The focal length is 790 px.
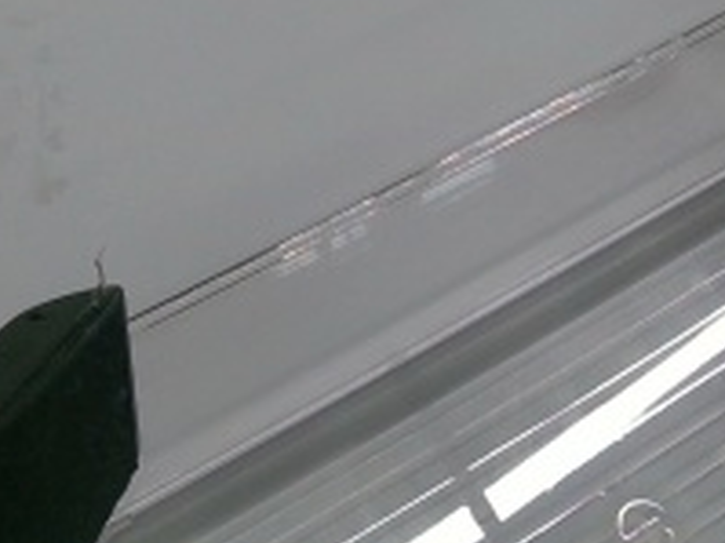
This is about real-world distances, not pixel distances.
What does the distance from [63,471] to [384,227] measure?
18.1cm

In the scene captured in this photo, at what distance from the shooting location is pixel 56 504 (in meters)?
0.08

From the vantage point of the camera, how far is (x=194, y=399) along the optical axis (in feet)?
0.76

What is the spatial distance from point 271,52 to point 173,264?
0.313 feet

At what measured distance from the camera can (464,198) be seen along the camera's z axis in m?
0.26

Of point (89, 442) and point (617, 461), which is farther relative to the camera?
point (617, 461)

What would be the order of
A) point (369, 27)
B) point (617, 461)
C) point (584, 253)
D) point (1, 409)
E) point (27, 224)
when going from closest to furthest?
point (1, 409) → point (617, 461) → point (584, 253) → point (27, 224) → point (369, 27)

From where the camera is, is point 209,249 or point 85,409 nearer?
point 85,409

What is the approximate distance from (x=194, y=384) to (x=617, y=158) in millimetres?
152

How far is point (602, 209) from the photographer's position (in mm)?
247

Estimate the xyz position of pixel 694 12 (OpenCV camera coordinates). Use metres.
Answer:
(0.122, -0.095, 0.286)

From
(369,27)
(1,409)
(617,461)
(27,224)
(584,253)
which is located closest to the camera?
(1,409)

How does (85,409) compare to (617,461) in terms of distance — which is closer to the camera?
(85,409)

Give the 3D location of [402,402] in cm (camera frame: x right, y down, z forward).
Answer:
(1.1, 3.7, 22.2)

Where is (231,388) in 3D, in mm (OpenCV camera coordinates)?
(-38, 34, 231)

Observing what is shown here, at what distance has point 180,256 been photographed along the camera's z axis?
25.7 centimetres

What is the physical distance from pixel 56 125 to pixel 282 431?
151 millimetres

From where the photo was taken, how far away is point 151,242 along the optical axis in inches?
10.28

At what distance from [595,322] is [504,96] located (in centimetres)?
9.2

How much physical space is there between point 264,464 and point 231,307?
5.2 cm

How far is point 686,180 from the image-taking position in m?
0.25

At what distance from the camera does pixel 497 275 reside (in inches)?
9.41

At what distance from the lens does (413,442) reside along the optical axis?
21.6 centimetres
